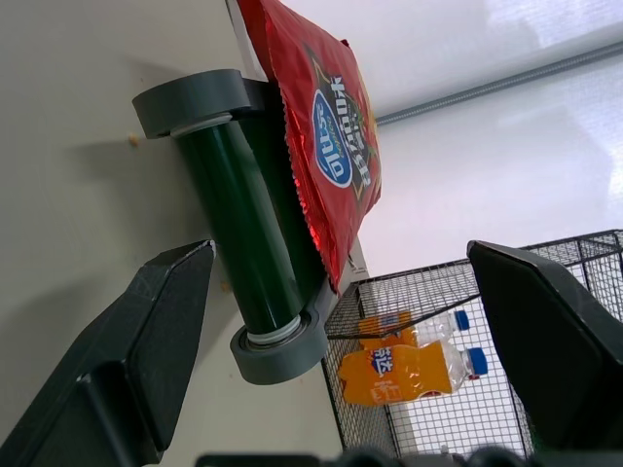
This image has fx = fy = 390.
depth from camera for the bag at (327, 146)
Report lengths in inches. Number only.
7.3
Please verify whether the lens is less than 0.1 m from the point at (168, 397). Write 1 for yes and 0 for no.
1
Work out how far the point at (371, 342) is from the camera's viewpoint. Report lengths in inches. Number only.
18.2
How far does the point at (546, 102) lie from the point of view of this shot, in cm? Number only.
77.9
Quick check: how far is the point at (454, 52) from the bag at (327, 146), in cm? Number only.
73.8
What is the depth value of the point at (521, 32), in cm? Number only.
74.5
